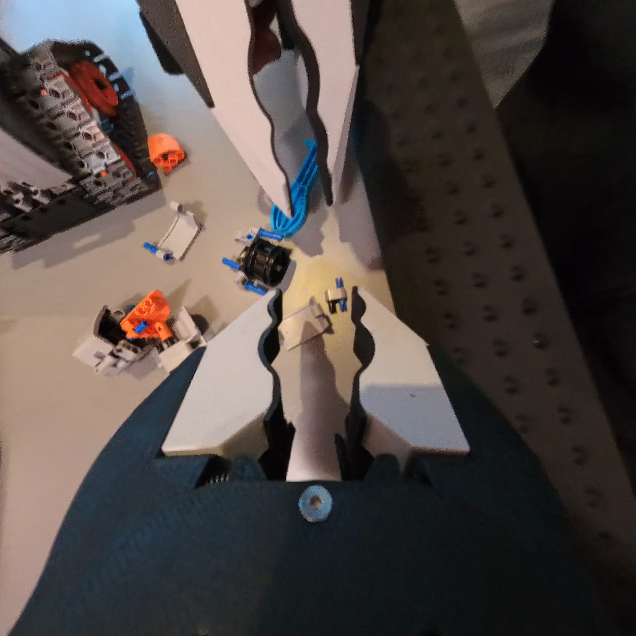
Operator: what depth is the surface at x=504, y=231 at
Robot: Around 169 mm
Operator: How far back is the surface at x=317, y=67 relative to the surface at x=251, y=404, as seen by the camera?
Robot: Around 49 mm
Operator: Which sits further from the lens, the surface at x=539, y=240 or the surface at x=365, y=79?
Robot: The surface at x=365, y=79
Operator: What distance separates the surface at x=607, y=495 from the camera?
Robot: Around 143 mm
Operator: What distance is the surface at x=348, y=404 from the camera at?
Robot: Around 188 mm
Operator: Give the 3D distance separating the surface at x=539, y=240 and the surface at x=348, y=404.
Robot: Around 161 mm
